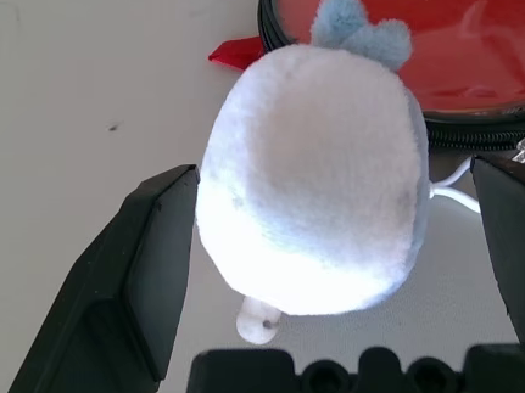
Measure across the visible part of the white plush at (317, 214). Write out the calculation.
True size ≈ 7.9 cm
Opposite edges: (290, 45), (333, 313)
Size in pixels = √((333 - 290)² + (313 - 45)²) = 271 px
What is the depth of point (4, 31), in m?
0.267
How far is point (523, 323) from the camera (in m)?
0.090
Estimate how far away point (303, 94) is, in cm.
13.6
